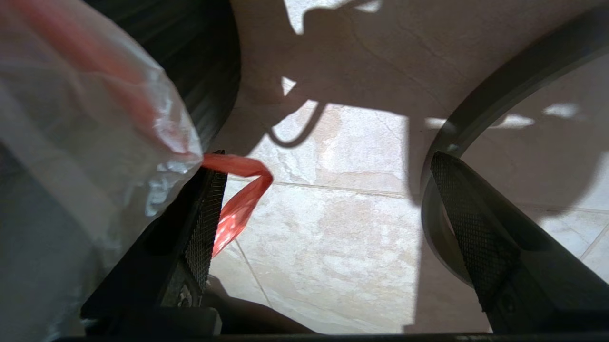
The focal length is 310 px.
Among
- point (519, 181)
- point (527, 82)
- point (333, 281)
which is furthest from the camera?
point (333, 281)

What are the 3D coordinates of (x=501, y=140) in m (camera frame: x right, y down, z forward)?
(0.116, -0.019, 0.179)

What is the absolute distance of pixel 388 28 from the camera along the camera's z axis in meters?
0.16

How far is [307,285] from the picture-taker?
38.8 cm

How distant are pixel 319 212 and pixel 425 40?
17.5 centimetres

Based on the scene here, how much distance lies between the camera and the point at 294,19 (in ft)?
0.55

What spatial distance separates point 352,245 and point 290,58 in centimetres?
19.7

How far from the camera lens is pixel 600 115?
6.07 inches

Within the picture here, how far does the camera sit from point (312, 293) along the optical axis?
0.40m

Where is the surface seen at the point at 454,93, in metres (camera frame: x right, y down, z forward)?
(0.084, -0.044, 0.171)

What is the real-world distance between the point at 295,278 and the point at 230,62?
28.6 cm

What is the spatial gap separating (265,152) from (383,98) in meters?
0.10

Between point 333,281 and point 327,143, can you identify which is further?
point 333,281

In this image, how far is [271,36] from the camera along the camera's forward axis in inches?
7.00

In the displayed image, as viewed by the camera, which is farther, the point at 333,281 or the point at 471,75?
the point at 333,281

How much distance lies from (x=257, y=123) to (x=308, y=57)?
0.227 ft

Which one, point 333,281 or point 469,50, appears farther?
point 333,281

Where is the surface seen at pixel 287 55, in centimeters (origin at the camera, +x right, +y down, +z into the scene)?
(-1.1, -7.1, 18.4)

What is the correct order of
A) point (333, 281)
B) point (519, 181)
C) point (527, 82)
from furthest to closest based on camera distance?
point (333, 281), point (519, 181), point (527, 82)

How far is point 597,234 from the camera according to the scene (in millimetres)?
208

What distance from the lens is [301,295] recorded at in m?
0.41

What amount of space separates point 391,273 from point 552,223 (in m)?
0.15

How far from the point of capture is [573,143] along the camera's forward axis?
168mm
